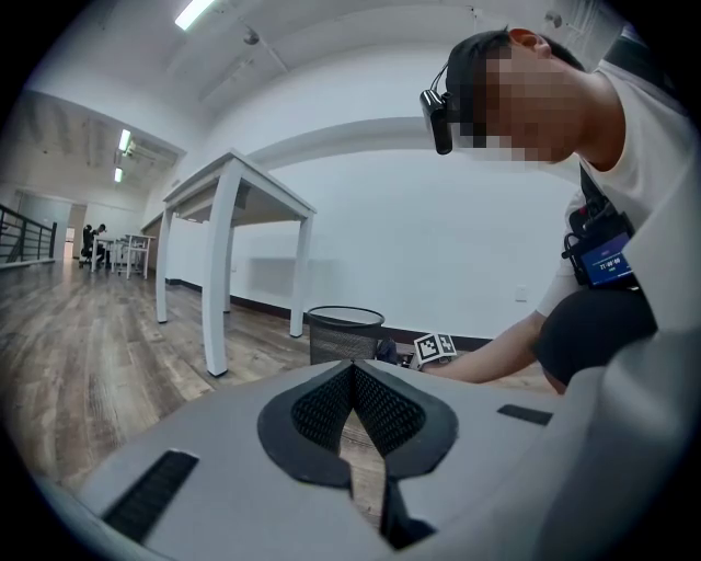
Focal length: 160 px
Q: What is the true 3D distance from the spot at pixel (332, 258) to the spot at pixel (415, 216) in centimeters? Return JSON.
A: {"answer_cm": 61.9}
Q: What is the true 3D distance from the spot at pixel (225, 193) to the spot at pixel (337, 301) in centimeters? Return JSON.
A: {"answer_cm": 88.2}
Q: What is the true 3D distance from the spot at pixel (244, 202) to the spot at pixel (399, 222) in centimeters? Return JSON.
A: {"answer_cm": 86.6}
